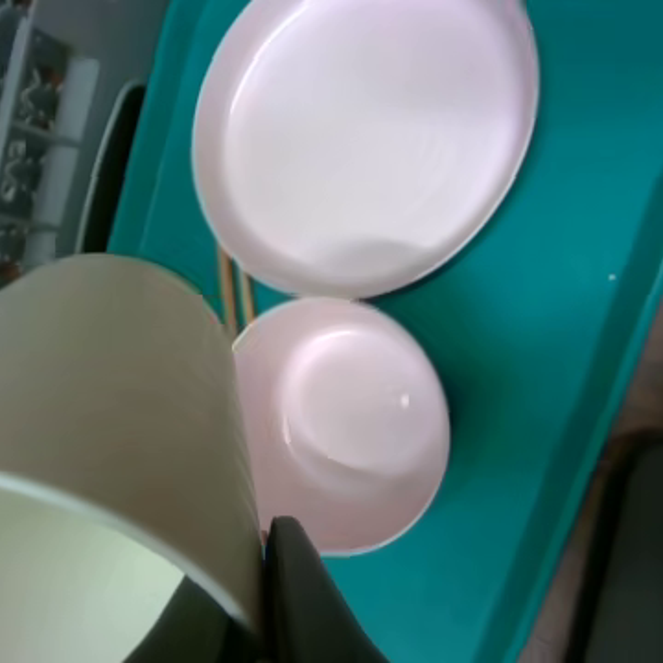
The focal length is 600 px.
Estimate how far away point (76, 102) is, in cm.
35.0
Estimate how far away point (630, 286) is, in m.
0.252
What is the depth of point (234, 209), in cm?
34.5
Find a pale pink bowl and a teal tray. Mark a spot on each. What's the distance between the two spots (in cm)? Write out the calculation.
Pale pink bowl: pixel (345, 417), depth ≈ 30.0 cm
Teal tray: pixel (529, 315), depth ≈ 27.6 cm
Difference across the image ≈ 9.6 cm
Depth difference = 30.0 - 27.6 = 2.4 cm
Total distance = √(difference across the image² + depth difference²) = √(9.6² + 2.4²) = 9.9 cm
